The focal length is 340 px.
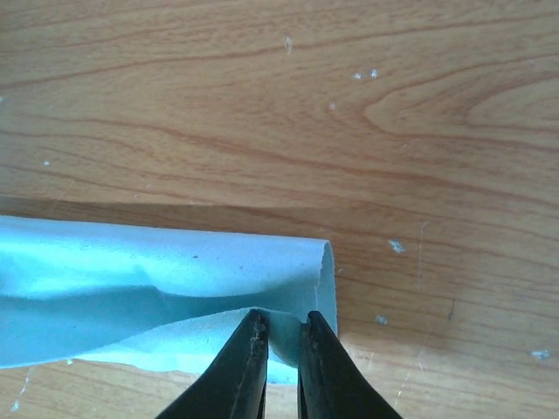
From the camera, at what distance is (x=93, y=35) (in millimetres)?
110

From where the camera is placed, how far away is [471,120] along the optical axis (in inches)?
3.46

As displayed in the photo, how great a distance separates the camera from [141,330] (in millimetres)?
107

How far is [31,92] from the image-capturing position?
11.9 cm

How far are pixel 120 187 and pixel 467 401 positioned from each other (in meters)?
0.128

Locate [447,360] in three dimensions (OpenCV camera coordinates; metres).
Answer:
(0.049, 0.044, 0.099)

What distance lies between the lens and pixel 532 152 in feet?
0.281

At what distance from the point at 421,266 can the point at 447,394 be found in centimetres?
4.0

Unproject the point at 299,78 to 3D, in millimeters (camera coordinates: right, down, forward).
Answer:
(6, -36, 97)

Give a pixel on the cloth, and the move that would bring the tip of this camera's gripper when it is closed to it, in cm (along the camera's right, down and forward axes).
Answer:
[175,279], offset (-3.2, -1.2, 0.4)

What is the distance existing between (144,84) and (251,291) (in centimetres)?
7.3

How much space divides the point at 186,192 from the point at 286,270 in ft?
0.141

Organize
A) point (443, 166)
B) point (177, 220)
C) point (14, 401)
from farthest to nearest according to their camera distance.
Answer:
point (14, 401)
point (177, 220)
point (443, 166)

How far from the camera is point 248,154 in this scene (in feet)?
0.339

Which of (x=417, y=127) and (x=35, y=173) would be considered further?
(x=35, y=173)

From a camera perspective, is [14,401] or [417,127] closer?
[417,127]

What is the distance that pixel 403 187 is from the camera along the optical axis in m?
0.094

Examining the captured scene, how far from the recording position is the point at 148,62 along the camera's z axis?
0.107m
